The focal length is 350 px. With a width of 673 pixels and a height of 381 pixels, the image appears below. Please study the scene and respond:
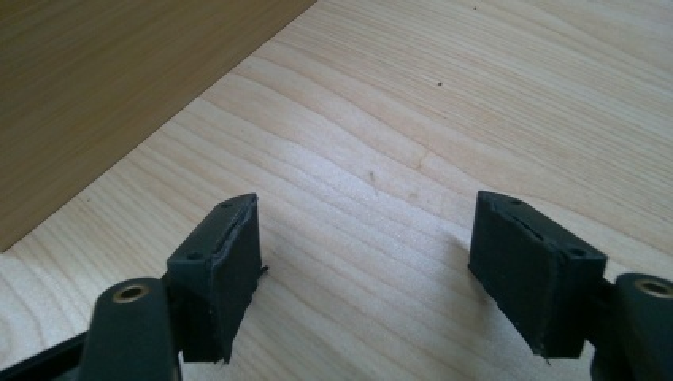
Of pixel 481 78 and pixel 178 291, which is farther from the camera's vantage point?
pixel 481 78

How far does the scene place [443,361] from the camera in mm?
92

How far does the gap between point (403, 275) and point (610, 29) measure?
0.525ft

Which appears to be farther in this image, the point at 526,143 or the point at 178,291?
the point at 526,143

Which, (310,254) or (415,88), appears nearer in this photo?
(310,254)

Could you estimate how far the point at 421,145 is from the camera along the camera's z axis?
0.128 meters

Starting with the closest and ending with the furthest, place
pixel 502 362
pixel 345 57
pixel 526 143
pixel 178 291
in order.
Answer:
1. pixel 178 291
2. pixel 502 362
3. pixel 526 143
4. pixel 345 57

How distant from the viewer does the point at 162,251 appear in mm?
107

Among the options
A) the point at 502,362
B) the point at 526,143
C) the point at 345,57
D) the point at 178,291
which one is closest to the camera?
the point at 178,291

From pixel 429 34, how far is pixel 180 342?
15.8 centimetres

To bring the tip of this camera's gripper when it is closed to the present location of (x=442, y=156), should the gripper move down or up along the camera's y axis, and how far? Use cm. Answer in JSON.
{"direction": "up", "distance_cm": 1.9}

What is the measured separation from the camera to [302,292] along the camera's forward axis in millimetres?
101

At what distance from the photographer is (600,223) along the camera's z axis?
11.1 cm

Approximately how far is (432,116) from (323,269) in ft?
0.243

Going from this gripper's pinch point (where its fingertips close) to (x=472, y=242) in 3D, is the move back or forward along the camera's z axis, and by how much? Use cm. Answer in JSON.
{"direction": "back", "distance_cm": 2.0}

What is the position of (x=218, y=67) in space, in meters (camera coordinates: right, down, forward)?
(-0.049, -0.051, 0.142)

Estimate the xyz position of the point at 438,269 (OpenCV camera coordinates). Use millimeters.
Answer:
(31, 24, 104)

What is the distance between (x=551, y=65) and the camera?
0.149m

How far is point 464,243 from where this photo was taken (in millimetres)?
108

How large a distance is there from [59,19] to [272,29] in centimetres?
8.6

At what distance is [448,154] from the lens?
126 millimetres

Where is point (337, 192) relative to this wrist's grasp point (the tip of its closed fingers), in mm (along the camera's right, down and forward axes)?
(-8, -6, 5)

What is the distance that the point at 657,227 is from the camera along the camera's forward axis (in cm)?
11.0

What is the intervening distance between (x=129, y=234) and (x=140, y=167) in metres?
0.026

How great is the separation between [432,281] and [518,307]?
3.2 cm

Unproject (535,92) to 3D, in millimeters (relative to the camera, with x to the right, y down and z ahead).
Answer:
(82, -40, 141)

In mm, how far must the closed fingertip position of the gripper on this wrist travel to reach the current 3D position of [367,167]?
18
